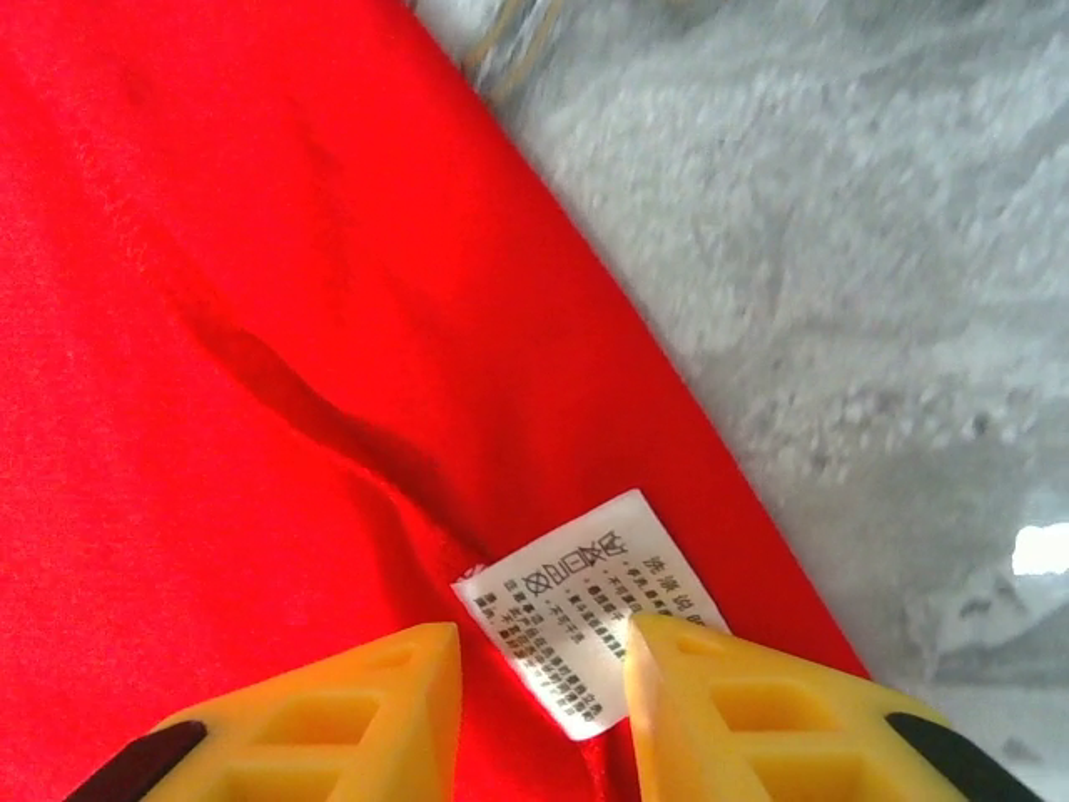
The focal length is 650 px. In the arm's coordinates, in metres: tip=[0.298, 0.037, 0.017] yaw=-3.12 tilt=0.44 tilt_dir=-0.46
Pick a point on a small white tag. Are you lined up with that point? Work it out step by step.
Small white tag: at (555, 605)
Going straight down, the gripper lands at: (546, 644)
Gap right in the picture ≈ 0.001 m
Gap up in the picture ≈ 0.006 m
Picture right, in the arm's axes = (cos(yaw), sin(yaw)) = (cos(-3.12), sin(-3.12)) = (-1.000, -0.022)
Picture up, in the arm's axes = (-sin(yaw), cos(yaw)) = (0.022, -1.000)
Move = gap right · picture right + gap up · picture up = 0.001 · (-1.000, -0.022) + 0.006 · (0.022, -1.000) = (-0.001, -0.006) m
Target = tip + move = (0.298, 0.037) + (-0.001, -0.006) = (0.297, 0.031) m
Distance to move = √((-0.001)² + (-0.006)²) = 0.006 m
Lined up (within 0.02 m)? 0.006 < 0.02, so yes
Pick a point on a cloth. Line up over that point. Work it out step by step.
Cloth: at (324, 360)
Going straight down, the gripper lands at: (546, 644)
Gap right in the picture ≈ -0.035 m
Gap up in the picture ≈ 0.040 m
Picture right, in the arm's axes = (cos(yaw), sin(yaw)) = (cos(-3.12), sin(-3.12)) = (-1.000, -0.022)
Picture up, in the arm's axes = (-sin(yaw), cos(yaw)) = (0.022, -1.000)
Move = gap right · picture right + gap up · picture up = -0.035 · (-1.000, -0.022) + 0.040 · (0.022, -1.000) = (0.036, -0.039) m
Target = tip + move = (0.298, 0.037) + (0.036, -0.039) = (0.334, -0.002) m
Distance to move = √(0.036² + (-0.039)²) = 0.053 m
Already lined up (within 0.02 m)? 0.053 ≥ 0.02, so no
